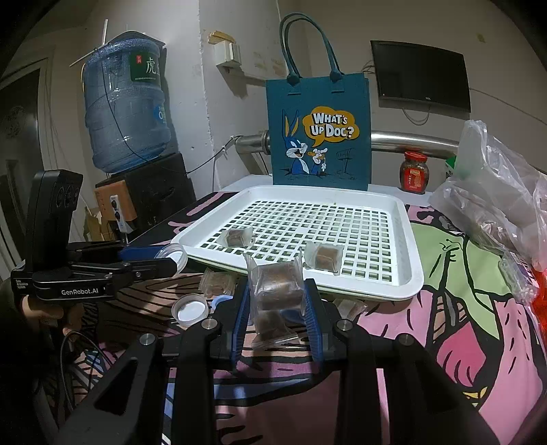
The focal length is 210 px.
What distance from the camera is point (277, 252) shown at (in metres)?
0.277

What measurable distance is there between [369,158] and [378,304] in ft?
1.221

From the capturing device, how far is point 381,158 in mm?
1389

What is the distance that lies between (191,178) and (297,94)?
45.0cm

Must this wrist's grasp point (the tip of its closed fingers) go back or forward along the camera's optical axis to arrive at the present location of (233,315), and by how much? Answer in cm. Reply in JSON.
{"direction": "back", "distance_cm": 4.4}

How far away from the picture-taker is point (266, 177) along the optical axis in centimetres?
67.5

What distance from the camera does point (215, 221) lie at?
13.93 inches

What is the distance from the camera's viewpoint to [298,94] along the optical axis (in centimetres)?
45.6

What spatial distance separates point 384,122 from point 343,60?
23.73 inches

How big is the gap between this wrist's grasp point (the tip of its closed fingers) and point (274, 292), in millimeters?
13

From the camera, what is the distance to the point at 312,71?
135.0 cm

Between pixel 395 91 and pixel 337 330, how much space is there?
5.661 ft

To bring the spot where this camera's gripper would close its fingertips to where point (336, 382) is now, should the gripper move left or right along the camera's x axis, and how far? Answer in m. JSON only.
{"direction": "right", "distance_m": 0.047}

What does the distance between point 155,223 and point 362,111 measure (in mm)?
606

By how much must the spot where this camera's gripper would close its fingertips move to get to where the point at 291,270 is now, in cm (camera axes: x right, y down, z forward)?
(1.0, -1.1, 0.1)

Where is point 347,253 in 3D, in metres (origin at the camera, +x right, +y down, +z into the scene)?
(0.093, 0.031, 0.256)

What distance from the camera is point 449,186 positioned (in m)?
0.308

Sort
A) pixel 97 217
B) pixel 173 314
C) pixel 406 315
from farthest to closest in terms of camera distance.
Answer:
pixel 97 217 > pixel 173 314 > pixel 406 315

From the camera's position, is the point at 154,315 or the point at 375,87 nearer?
the point at 154,315

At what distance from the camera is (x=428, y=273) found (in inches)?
8.28

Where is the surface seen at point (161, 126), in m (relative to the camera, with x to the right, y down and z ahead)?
(-0.323, -0.293, 0.485)

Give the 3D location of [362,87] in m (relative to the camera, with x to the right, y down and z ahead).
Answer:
(0.203, -0.331, 0.375)

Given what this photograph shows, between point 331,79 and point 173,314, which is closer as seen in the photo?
point 173,314

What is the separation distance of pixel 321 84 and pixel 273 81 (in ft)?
0.411

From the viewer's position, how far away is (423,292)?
7.35 inches

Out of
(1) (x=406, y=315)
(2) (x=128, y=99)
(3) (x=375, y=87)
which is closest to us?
(1) (x=406, y=315)
